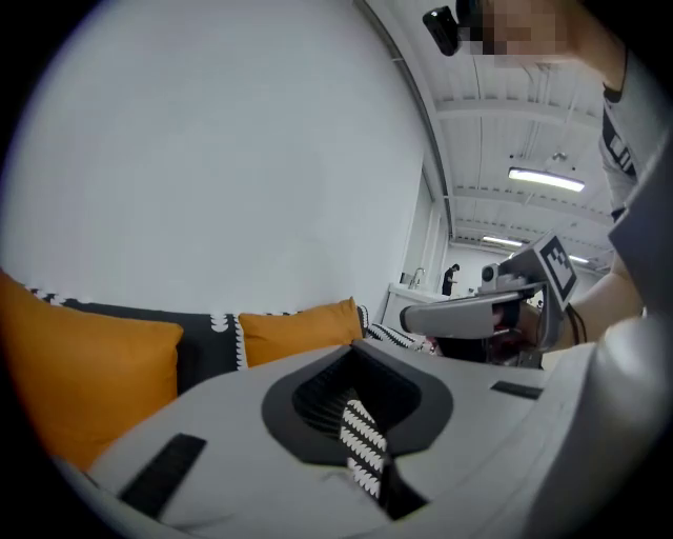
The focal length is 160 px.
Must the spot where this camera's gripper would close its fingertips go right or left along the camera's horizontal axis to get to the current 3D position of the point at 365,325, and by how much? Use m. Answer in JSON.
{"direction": "right", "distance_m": 0.134}

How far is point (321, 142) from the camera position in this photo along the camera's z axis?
1.802 feet

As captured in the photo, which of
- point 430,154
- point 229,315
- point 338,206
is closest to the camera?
point 229,315

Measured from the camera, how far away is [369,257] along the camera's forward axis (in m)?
0.950

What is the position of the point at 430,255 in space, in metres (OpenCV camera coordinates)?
(1.645, -0.202, 2.650)

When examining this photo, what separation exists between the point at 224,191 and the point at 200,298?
30.4cm

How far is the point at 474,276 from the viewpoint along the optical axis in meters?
3.950

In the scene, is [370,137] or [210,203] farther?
[370,137]

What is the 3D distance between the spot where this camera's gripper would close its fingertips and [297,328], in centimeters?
32.2

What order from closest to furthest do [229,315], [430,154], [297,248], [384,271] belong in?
[229,315], [297,248], [384,271], [430,154]

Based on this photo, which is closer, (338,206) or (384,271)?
(338,206)

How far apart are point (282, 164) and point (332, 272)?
0.479m

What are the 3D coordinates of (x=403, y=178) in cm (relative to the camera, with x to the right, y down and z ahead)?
(52.0, -72.3, 115.7)

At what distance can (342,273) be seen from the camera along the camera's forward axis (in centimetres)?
77.8

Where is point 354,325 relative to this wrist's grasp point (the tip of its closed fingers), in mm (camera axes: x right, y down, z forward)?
(49, 172, 467)

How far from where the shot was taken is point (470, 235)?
3869 mm

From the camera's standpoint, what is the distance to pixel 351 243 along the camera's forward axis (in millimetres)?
797

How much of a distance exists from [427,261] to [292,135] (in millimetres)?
2843

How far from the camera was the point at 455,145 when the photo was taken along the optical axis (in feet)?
5.110

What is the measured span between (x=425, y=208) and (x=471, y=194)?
1.073 m

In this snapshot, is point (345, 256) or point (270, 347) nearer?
point (270, 347)

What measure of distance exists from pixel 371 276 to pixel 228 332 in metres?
0.827

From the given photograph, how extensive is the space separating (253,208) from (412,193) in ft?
4.711

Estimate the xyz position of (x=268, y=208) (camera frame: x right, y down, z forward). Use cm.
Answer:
(-22.6, -18.3, 46.4)

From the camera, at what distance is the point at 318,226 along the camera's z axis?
24.49 inches

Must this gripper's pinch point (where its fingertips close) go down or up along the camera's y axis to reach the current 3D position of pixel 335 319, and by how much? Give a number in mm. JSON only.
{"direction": "down", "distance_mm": 126}

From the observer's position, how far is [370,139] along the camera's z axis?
767 mm
